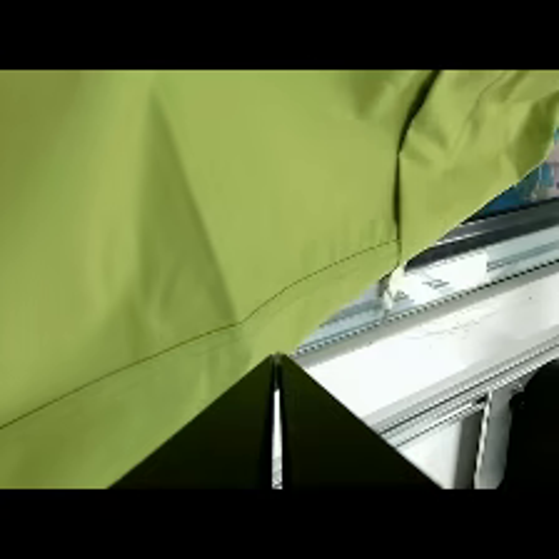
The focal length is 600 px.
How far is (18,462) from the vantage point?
0.943 feet

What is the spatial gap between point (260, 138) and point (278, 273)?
8.0 cm

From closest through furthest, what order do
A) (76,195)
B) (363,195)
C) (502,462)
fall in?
1. (76,195)
2. (363,195)
3. (502,462)

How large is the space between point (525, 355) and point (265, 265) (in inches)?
12.67

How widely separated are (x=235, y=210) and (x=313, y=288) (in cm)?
8.0

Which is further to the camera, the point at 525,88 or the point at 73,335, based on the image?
the point at 525,88

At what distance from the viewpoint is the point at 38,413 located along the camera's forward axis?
28.9 cm

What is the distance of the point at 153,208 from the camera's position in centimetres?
29.2

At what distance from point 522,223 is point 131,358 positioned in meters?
0.335

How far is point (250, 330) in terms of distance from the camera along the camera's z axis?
34.8 cm

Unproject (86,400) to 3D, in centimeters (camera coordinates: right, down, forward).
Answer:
(-8.8, 5.6, 30.2)

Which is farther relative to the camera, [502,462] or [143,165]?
[502,462]

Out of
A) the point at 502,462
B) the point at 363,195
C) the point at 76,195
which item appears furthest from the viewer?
the point at 502,462

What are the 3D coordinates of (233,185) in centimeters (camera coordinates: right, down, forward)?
(-1.4, -5.3, 30.9)

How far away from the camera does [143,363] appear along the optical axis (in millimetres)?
313

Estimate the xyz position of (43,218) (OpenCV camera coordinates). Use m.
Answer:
(-0.094, -0.031, 0.258)

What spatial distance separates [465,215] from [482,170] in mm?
34

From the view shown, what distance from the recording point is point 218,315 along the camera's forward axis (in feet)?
1.089

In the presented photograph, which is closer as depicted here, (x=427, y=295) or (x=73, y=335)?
(x=73, y=335)

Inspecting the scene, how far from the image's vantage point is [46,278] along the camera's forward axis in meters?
0.268

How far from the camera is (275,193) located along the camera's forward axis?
327 millimetres

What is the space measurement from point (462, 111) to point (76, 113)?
25.9cm

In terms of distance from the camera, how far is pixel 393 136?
0.366 meters
